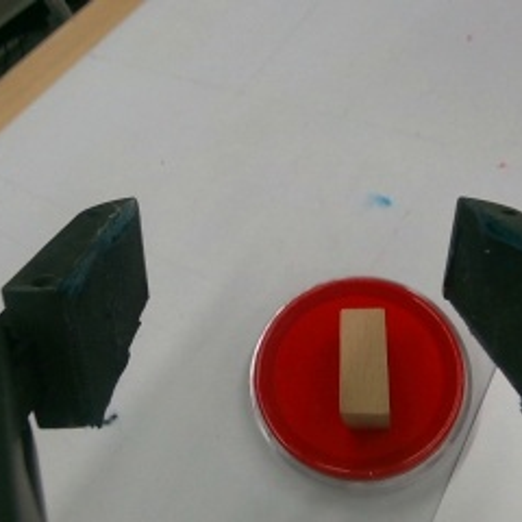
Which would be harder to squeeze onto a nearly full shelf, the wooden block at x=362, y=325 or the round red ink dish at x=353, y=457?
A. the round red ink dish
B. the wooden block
A. the round red ink dish
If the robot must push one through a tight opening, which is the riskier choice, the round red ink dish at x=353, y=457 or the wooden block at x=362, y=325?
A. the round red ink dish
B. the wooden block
A. the round red ink dish
